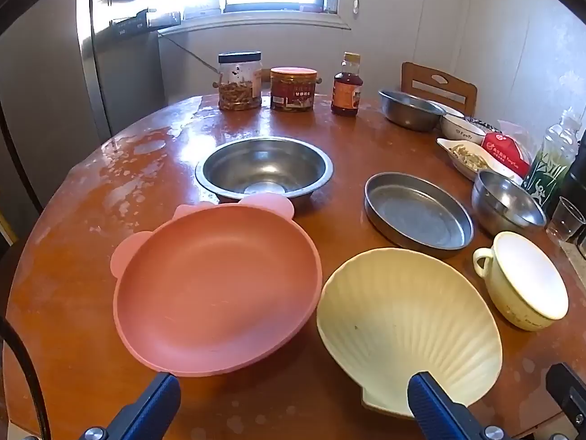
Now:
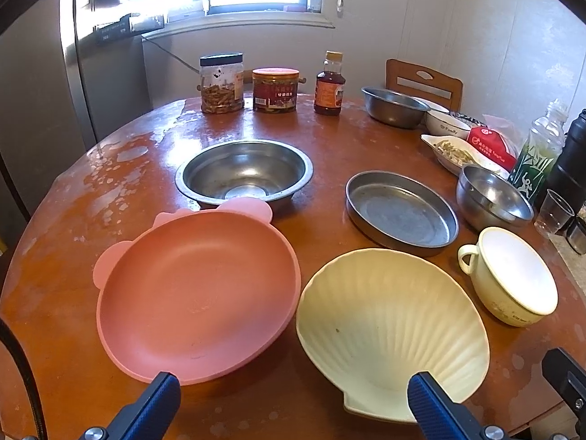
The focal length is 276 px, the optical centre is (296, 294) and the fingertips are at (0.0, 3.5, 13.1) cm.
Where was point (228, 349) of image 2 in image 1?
[247, 342]
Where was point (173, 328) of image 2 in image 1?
[192, 320]
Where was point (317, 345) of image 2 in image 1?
[337, 341]
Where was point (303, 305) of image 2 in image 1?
[323, 301]
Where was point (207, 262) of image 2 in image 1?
[228, 255]
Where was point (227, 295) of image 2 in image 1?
[248, 289]
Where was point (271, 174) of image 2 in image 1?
[290, 172]
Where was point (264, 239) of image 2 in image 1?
[286, 234]
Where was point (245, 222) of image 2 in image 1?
[268, 217]
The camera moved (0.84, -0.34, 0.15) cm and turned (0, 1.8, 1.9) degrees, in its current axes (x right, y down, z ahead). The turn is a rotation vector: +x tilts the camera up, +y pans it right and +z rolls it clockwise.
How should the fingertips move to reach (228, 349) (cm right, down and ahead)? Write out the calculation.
Match in image 1: (247, 342)
Lens distortion: too large to triangulate
Depth: about 17.9 cm
Right of the camera: about -4.6 cm
Down from the camera: about 3.7 cm
Offset = (right, down, depth) - fingertips = (-4.6, 3.7, 17.9) - (0.0, 3.5, 13.1) = (-4.6, 0.2, 4.8) cm
Between the fingers? no
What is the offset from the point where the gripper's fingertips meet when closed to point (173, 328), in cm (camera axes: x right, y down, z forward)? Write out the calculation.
Match in image 1: (192, 320)
Lens distortion: too large to triangulate
Depth: about 18.8 cm
Right of the camera: about -9.0 cm
Down from the camera: about 2.6 cm
Offset = (right, down, depth) - fingertips = (-9.0, 2.6, 18.8) - (0.0, 3.5, 13.1) = (-9.0, -0.9, 5.7) cm
Between the fingers? no
